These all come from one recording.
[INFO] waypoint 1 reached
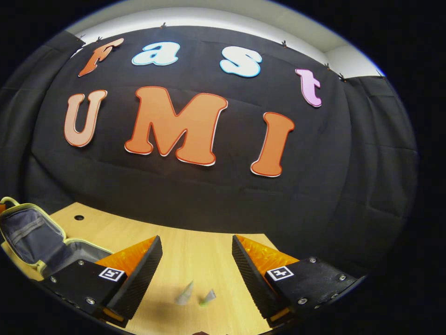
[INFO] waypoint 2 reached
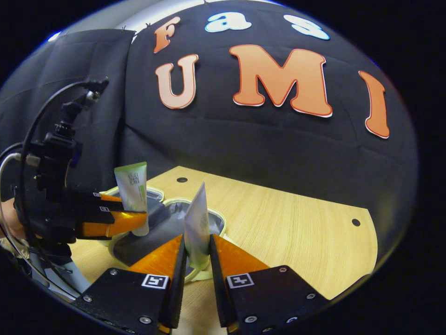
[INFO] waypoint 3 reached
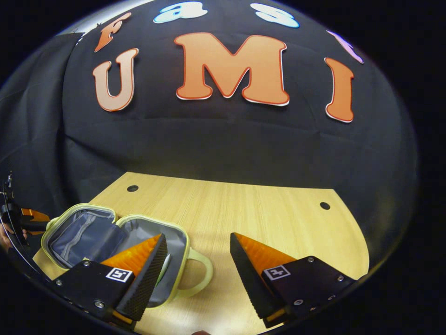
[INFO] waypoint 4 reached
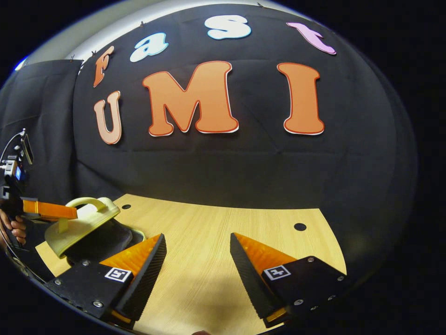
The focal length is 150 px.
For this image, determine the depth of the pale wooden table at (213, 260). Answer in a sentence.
The range from the camera to the pale wooden table at (213, 260) is 0.373 m.
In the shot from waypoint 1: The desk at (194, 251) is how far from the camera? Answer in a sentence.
The desk at (194, 251) has a depth from the camera of 0.498 m.
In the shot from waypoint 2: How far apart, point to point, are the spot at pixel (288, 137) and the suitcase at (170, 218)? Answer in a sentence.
Measured in 3D, the distance from the spot at pixel (288, 137) to the suitcase at (170, 218) is 0.505 m.
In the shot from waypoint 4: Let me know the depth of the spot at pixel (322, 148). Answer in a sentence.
The photo places the spot at pixel (322, 148) at a depth of 0.450 m.
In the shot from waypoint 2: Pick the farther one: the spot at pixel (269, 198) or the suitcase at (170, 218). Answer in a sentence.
Of the spot at pixel (269, 198) and the suitcase at (170, 218), the one farther from the camera is the spot at pixel (269, 198).
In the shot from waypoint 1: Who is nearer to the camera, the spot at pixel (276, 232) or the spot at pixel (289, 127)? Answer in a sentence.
Of the spot at pixel (276, 232) and the spot at pixel (289, 127), nearest the camera position is the spot at pixel (289, 127).
